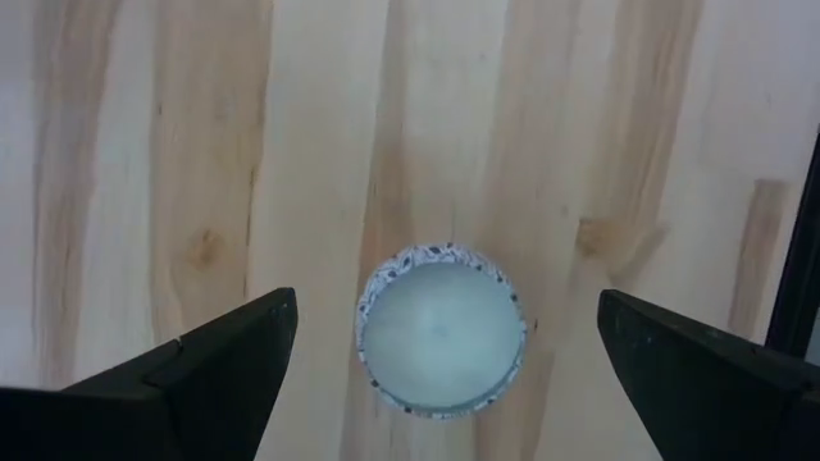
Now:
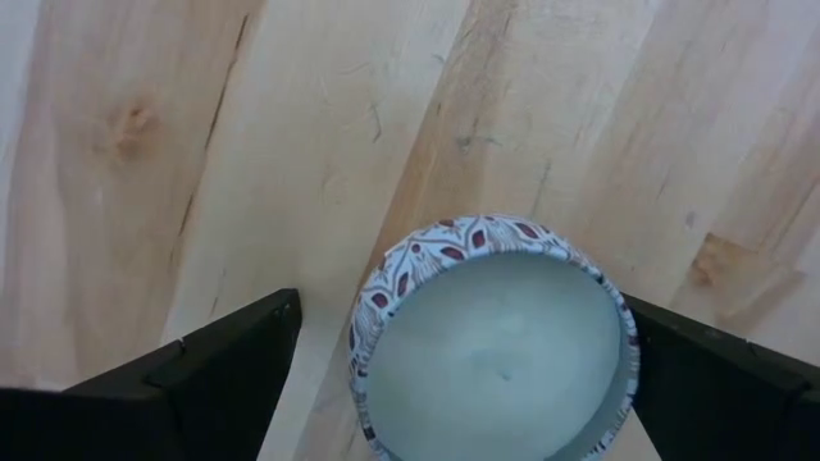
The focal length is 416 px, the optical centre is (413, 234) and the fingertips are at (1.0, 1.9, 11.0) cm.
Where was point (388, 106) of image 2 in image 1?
[346, 198]
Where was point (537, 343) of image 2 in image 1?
[456, 313]
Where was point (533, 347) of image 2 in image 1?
[455, 316]
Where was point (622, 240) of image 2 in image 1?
[519, 236]
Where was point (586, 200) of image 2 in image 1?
[486, 215]
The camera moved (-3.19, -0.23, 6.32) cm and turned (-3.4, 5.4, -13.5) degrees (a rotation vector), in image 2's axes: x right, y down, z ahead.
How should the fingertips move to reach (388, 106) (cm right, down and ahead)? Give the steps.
Match in image 1: (346, 198)
Lens distortion: small
With the camera's turn undone = (346, 198) rotated by (3.4, -5.4, 13.5) degrees = (318, 152)
Parallax in x = 318 - 388 = -70 px
Pixels from centre = 318 - 413 = -95 px
Depth = (focal length · move right - pixels from centre · move ahead) / parallax = (416 · (-3.19) - (-95) · 6.32) / (-70) = (-1327.04 - (-600.4)) / (-70) = -726.64 / (-70) = 10.4 cm
Right of the camera = (x - centre x) · depth / focal length = (388 - 413) · 10.4 / 416 = -0.6 cm
Down from the camera = (y - centre y) · depth / focal length = (106 - 234) · 10.4 / 416 = -3.2 cm
From the fingertips = (right, down, depth) - fingertips = (-0.6, -3.2, 10.4) - (1.0, 1.9, 11.0) = (-1.6, -5.1, -0.6) cm
If I closed now, would that point be between the fingertips? no
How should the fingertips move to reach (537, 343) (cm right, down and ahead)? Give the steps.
Match in image 1: (456, 313)
Lens distortion: small
With the camera's turn undone = (456, 313) rotated by (3.4, -5.4, 13.5) degrees = (400, 291)
Parallax in x = 400 - 537 = -137 px
Pixels from centre = 400 - 413 = -13 px
Depth = (focal length · move right - pixels from centre · move ahead) / parallax = (416 · (-3.19) - (-13) · 6.32) / (-137) = (-1327.04 - (-82.16)) / (-137) = -1244.88 / (-137) = 9.1 cm
Right of the camera = (x - centre x) · depth / focal length = (537 - 413) · 9.1 / 416 = 2.7 cm
Down from the camera = (y - centre y) · depth / focal length = (343 - 234) · 9.1 / 416 = 2.4 cm
From the fingertips = (right, down, depth) - fingertips = (2.7, 2.4, 9.1) - (1.0, 1.9, 11.0) = (1.7, 0.5, -1.9) cm
If I closed now, would that point be between the fingertips? yes
